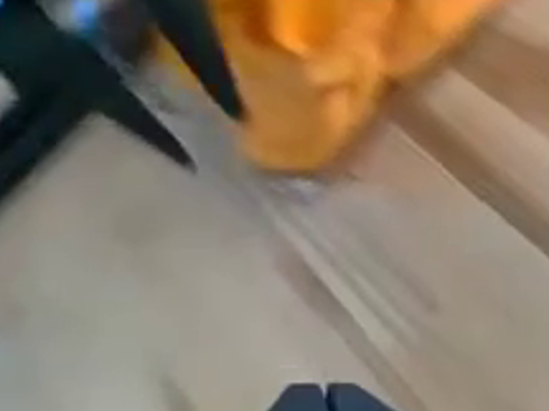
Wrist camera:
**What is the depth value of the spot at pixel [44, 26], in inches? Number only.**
11.8

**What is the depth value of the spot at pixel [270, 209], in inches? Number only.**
19.5

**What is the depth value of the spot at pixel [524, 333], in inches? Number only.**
14.7

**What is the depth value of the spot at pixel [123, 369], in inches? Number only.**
19.4

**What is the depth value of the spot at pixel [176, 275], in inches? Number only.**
20.0

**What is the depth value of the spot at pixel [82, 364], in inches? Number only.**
20.2

